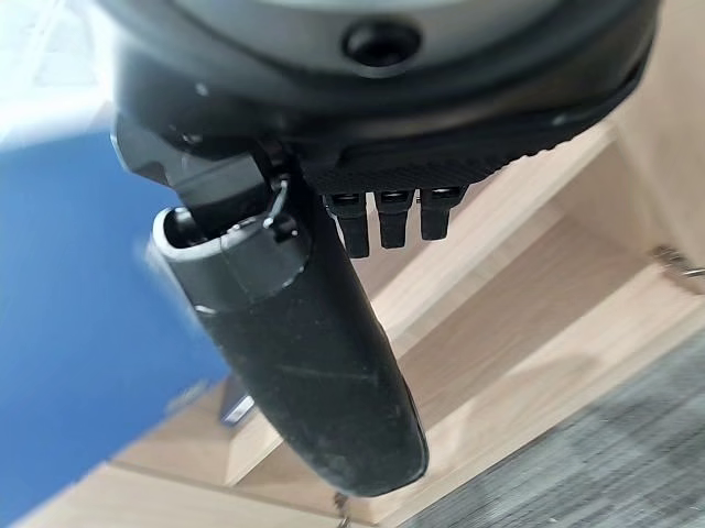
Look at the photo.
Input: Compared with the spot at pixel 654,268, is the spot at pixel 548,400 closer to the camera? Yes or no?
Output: No.
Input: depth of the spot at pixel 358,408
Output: Approx. 71 millimetres.
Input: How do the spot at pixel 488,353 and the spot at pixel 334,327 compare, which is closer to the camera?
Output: The spot at pixel 334,327.
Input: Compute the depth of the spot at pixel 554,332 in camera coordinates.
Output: Approx. 478 millimetres.
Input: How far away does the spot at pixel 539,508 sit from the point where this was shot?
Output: Approx. 542 millimetres.
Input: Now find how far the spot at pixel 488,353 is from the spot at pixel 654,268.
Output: Approx. 231 millimetres.
